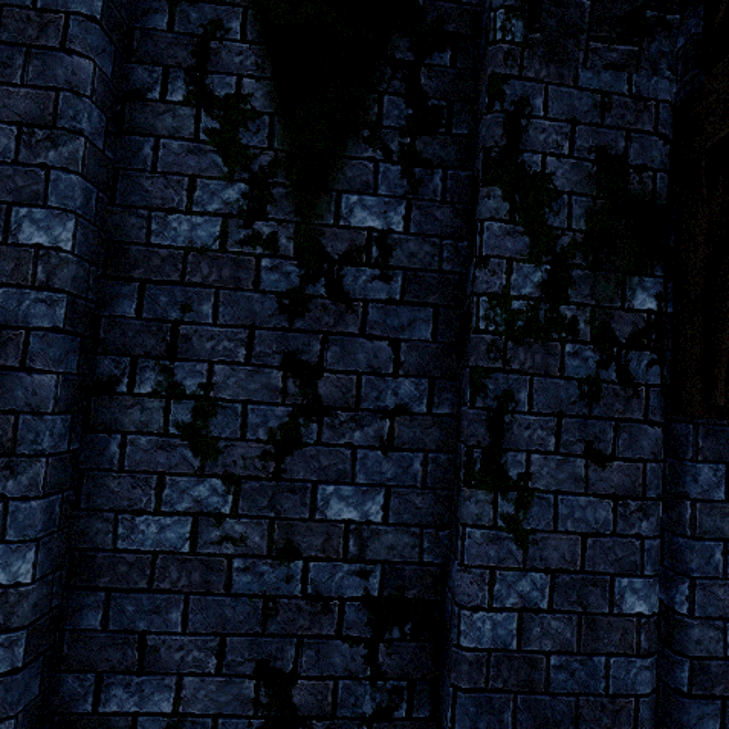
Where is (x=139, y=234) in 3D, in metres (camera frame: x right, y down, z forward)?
(-1.14, -0.67, 2.66)

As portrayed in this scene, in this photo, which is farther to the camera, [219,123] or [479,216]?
[219,123]

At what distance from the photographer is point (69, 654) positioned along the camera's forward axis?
8.23ft

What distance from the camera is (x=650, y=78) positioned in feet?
7.87

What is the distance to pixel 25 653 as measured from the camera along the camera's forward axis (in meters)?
2.30

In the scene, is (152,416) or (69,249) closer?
(69,249)

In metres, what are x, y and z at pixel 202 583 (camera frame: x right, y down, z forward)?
(-0.80, 1.10, 2.53)

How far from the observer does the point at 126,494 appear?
8.42 feet

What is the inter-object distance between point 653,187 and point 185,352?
8.30 feet

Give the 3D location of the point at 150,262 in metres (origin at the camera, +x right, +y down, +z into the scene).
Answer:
(-1.09, -0.53, 2.65)

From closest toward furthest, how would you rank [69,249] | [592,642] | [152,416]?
[592,642], [69,249], [152,416]

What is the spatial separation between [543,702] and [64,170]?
330 centimetres

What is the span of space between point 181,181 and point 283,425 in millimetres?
1391

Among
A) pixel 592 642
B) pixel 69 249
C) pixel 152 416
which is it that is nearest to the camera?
pixel 592 642

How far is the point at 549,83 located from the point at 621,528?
7.33ft

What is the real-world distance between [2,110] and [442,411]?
2.50m

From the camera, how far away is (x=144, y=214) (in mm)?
2673

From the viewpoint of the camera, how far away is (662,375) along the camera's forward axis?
7.57 feet

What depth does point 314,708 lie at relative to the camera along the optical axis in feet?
8.10

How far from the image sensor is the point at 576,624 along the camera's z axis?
7.22 feet

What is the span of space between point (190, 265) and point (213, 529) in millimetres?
1360

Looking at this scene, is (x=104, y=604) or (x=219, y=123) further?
(x=219, y=123)

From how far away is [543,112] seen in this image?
2.39m
